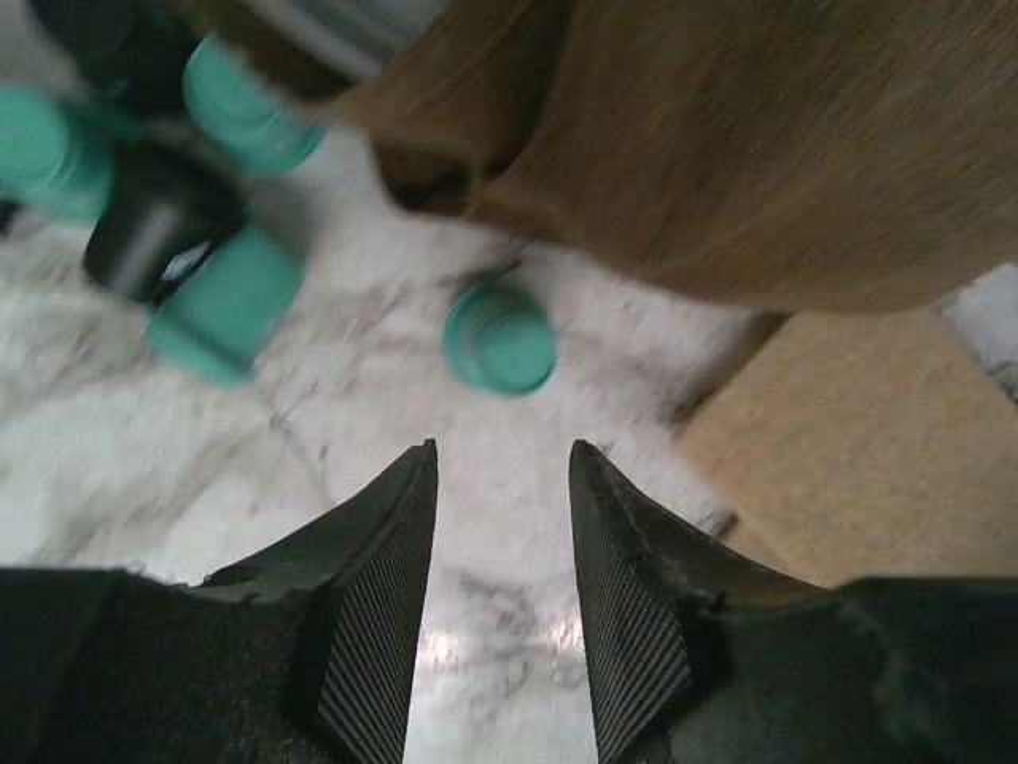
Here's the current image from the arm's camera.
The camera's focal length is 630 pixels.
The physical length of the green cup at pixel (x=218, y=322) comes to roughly 44 mm.
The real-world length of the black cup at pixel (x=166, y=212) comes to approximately 44 mm.
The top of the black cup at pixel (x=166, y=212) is 32 mm above the work surface.
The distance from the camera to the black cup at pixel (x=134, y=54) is 156 mm.
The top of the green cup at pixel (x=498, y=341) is 44 mm above the work surface.
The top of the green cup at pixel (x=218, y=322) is 35 mm above the work surface.
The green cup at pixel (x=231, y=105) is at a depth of 157 mm.
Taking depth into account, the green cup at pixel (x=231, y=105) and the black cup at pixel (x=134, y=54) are 27 mm apart.
